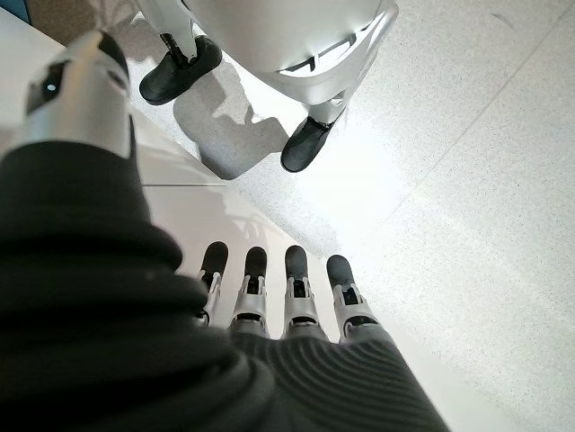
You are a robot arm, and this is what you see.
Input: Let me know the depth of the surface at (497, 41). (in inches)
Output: Maybe 21.3 in.
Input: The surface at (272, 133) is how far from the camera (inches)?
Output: Approximately 22.3 in.
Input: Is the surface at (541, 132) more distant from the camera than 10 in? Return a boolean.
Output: true
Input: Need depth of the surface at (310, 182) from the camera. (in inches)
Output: Roughly 22.1 in from the viewpoint.
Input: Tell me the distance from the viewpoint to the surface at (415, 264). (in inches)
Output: About 21.9 in.
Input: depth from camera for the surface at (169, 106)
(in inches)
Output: Somewhere near 22.3 in.
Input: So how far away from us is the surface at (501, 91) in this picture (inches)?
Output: Depth: 21.6 in.
